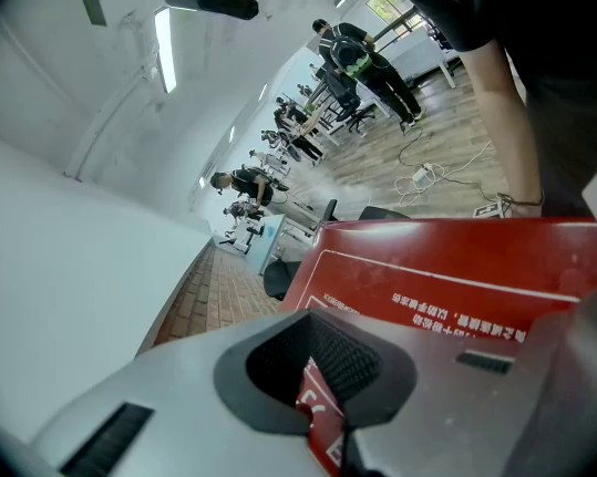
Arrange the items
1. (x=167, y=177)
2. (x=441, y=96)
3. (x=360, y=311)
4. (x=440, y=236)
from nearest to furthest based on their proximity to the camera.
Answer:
(x=440, y=236) < (x=360, y=311) < (x=441, y=96) < (x=167, y=177)

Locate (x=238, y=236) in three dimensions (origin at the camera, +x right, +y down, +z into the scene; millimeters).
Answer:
(-1161, -35, 3153)

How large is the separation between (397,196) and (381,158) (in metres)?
0.74

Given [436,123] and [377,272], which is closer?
[377,272]

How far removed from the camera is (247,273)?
1.82 metres

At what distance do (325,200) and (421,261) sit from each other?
2.64 meters

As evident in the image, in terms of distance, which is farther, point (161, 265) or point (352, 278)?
point (161, 265)

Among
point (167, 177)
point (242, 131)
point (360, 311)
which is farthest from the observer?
point (242, 131)

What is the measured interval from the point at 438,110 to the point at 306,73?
316.4 cm

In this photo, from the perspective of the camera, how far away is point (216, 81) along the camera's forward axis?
207.1 cm

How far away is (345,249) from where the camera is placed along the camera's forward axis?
0.429 ft

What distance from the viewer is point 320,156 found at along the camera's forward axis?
349.2cm

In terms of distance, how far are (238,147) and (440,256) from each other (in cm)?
429.7

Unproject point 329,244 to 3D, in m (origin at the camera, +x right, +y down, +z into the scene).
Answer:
(0.029, 0.005, 0.153)

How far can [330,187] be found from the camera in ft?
8.68

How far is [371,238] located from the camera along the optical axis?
11.2cm

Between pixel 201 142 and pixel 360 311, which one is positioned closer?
pixel 360 311

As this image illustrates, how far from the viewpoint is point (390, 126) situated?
6.605 feet

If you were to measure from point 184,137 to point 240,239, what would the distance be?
2.11m

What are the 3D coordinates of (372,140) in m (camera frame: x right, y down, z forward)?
(1.180, -1.571, 2.249)

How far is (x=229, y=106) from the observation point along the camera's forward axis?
242.2 centimetres

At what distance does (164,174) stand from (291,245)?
260.1 cm

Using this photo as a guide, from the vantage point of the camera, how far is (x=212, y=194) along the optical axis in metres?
3.35
